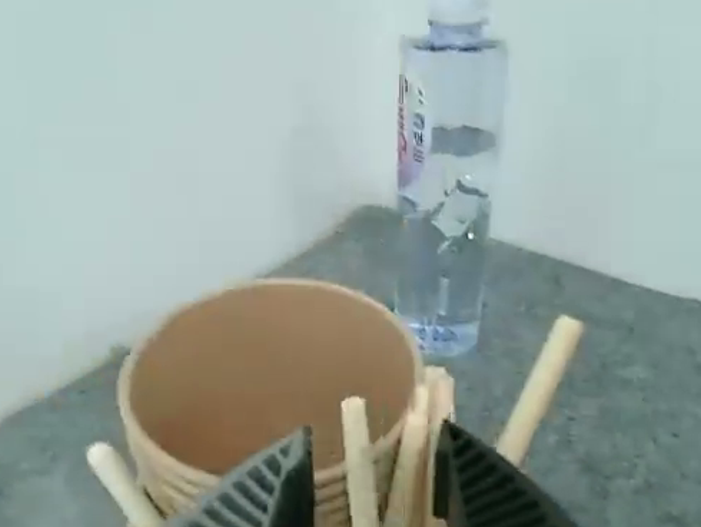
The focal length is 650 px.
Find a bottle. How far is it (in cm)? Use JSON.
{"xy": [454, 68], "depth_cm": 40.0}
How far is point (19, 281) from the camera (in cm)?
43.0
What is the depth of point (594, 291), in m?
0.543
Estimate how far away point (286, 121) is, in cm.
57.9
